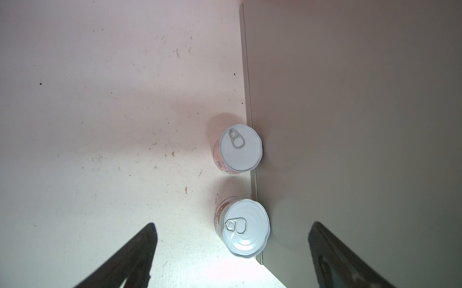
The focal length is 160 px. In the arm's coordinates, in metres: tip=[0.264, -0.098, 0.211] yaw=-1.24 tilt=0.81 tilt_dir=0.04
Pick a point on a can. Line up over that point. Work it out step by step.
Can: pixel (241, 216)
Where the gripper would land: (196, 208)
Offset right in the picture: about 0.060 m
Offset up in the picture: about -0.008 m
Picture right, in the arm's axes = (cos(yaw), sin(yaw)) = (cos(-1.24), sin(-1.24)) = (0.325, -0.946)
Picture up, in the arm's axes = (-sin(yaw), cos(yaw)) = (0.946, 0.325)
Move = offset right * picture right + offset up * picture up = 0.060 * (0.325, -0.946) + (-0.008) * (0.946, 0.325) = (0.012, -0.059) m
Goal = tip + move = (0.264, -0.098) + (0.012, -0.059) = (0.276, -0.157) m
Length of the move = sqrt(0.012^2 + (-0.059)^2) = 0.060 m
Lined up before moving (within 0.02 m)? 0.060 >= 0.02, so no
